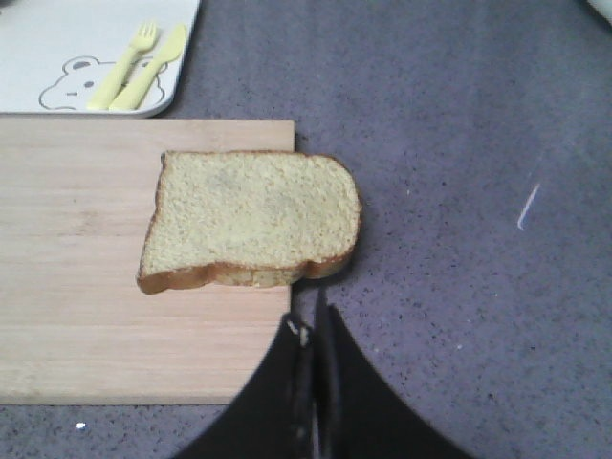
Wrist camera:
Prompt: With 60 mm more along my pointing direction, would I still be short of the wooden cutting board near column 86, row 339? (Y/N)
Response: Y

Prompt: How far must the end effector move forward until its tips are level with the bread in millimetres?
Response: 198 mm

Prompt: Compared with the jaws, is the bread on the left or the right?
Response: left

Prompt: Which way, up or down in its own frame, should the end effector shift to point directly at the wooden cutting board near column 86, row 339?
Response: down

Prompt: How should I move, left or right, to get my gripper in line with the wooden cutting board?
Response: left

